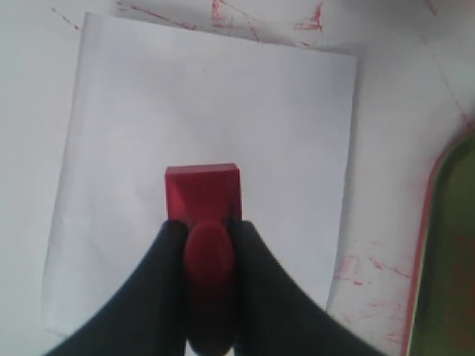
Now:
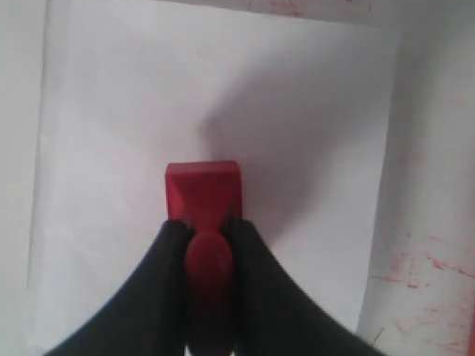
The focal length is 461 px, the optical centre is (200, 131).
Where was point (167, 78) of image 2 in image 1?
[157, 102]
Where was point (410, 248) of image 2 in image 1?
[355, 251]
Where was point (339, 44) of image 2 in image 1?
[298, 80]
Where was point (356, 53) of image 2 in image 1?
[312, 87]
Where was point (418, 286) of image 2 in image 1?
[362, 283]
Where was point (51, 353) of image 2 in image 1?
on the gripper
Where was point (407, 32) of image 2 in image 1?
[353, 72]
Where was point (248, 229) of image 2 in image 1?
on the gripper
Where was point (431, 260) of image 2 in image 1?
[372, 261]
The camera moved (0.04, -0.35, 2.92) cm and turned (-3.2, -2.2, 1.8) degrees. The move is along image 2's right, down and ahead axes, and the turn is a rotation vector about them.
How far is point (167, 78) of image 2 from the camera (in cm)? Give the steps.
In image 1: (157, 102)
Lens distortion: small
Without the rotation = (157, 102) rotated by (3.2, 2.2, -1.8) degrees = (173, 77)
Parallax in x = 173 - 167 = 6 px, too small to triangulate
Estimated depth ≈ 15.0 cm
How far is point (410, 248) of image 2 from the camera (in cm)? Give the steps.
In image 1: (355, 251)
Lens distortion: small
Without the rotation = (355, 251) rotated by (3.2, 2.2, -1.8) degrees = (376, 220)
Parallax in x = 376 - 410 = -34 px
Pixels from centre = 376 - 200 = 176 px
Depth = (focal length · move right - pixels from centre · move ahead) / parallax = (461 · 0.04 - 176 · 2.92) / (-34) = (18.44 - 513.92) / (-34) = -495.48 / (-34) = 14.6 cm
